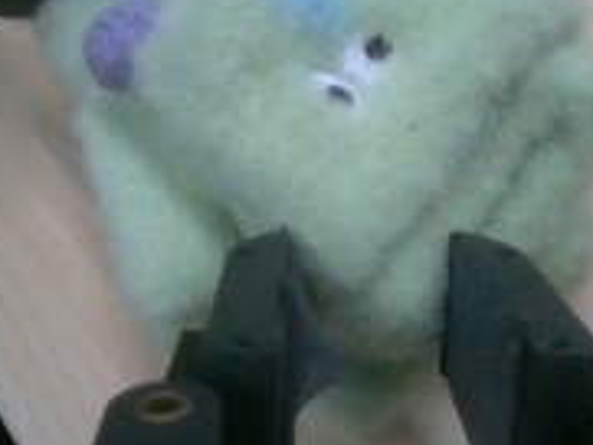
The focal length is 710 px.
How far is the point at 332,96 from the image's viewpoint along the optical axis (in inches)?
3.97

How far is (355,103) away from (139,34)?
0.105 feet

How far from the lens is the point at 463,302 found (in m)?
0.086

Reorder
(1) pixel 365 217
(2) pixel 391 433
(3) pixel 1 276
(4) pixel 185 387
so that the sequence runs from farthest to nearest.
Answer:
(3) pixel 1 276, (2) pixel 391 433, (1) pixel 365 217, (4) pixel 185 387

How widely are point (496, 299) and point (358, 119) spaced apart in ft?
0.101

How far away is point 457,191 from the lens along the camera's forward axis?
9.5cm

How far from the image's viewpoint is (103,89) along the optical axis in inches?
4.21

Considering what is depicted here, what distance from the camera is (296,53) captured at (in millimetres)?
109

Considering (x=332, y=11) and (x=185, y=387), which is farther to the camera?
(x=332, y=11)

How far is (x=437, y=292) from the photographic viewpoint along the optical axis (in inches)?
3.62

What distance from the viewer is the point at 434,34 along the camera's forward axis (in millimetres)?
99

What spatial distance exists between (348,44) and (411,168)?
0.022 meters

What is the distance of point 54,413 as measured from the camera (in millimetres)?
142

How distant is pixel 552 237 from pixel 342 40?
1.67 inches

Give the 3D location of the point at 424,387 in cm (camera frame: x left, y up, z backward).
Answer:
(-2.4, -3.1, -13.2)

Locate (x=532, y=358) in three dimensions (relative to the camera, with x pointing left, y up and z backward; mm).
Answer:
(-23, -13, -70)

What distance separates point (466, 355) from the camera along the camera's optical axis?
86 millimetres

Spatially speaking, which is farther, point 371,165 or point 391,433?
point 391,433

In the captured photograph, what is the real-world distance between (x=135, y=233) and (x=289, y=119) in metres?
0.027

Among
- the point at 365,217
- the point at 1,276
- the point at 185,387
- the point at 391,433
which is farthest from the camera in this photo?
the point at 1,276

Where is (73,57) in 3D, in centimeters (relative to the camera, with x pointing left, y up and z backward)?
(4.2, 3.1, -13.5)

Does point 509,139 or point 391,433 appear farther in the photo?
point 391,433
